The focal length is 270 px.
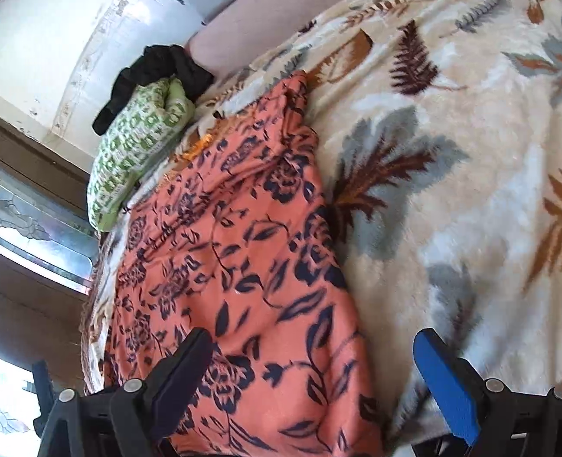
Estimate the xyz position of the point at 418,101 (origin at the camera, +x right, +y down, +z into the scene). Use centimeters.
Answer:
(12.4, -12.4, 20.7)

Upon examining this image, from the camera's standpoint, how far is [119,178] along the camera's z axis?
2.179 feet

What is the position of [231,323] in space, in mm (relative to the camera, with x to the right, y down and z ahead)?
(-44, 81, 215)

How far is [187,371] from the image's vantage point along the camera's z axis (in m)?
0.084

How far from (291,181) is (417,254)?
14.9cm

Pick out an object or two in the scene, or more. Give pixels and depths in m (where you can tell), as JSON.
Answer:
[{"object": "pink headboard", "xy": [287, 4]}, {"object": "black cloth", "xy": [153, 73], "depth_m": 0.636}, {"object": "green patterned pillow", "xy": [140, 142], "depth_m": 0.614}]

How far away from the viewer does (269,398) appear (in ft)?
0.528

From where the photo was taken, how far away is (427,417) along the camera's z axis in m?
0.100

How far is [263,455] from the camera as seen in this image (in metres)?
0.161

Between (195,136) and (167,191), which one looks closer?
(167,191)

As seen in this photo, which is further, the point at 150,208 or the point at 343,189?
the point at 150,208

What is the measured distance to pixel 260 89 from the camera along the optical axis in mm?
469

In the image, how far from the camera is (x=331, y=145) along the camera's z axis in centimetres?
25.5

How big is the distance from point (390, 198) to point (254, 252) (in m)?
0.127

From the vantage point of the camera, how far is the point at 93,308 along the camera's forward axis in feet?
2.052

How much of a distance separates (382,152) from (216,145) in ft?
0.929

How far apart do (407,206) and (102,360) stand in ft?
2.014

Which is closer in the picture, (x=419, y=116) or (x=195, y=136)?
(x=419, y=116)
